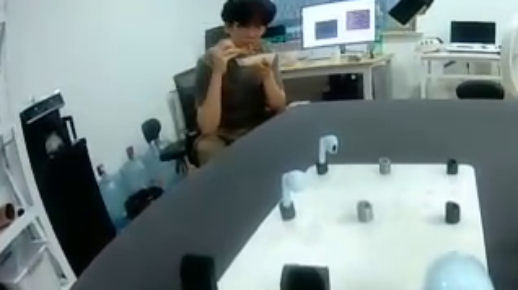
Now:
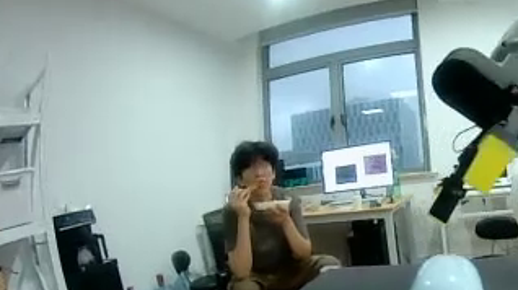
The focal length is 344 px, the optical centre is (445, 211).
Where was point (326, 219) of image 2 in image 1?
[302, 73]
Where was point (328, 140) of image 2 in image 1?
[310, 0]
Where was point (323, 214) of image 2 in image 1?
[299, 68]
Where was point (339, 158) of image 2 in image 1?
[320, 13]
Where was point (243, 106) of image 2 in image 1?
out of view
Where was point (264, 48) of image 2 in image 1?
out of view
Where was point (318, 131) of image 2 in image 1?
out of view
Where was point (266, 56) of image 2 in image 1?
out of view
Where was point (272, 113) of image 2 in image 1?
out of view
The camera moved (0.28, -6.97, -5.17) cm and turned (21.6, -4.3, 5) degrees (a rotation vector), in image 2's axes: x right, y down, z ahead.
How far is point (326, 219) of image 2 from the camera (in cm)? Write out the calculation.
In image 1: (302, 73)
Lens distortion: too large to triangulate
Estimated depth ~ 208.1 cm
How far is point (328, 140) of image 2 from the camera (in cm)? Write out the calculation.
In image 1: (310, 0)
Lens distortion: too large to triangulate
Estimated depth ~ 301.7 cm
